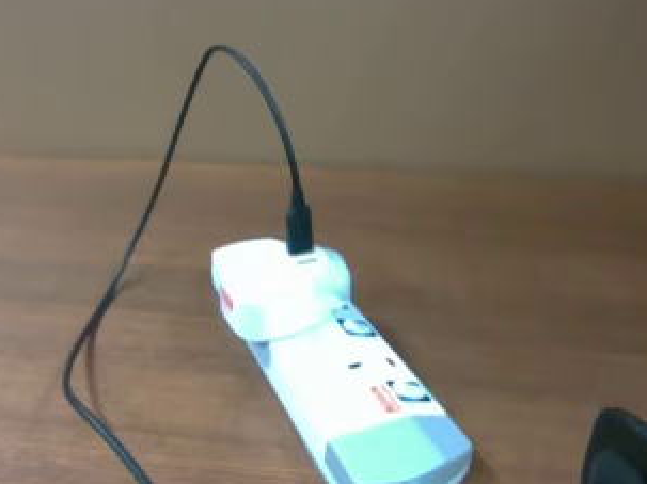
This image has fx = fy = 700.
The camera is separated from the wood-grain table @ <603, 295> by 478mm.
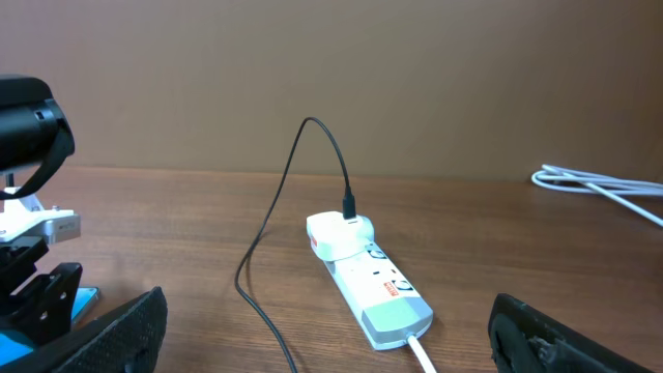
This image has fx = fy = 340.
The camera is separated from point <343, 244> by 364mm.
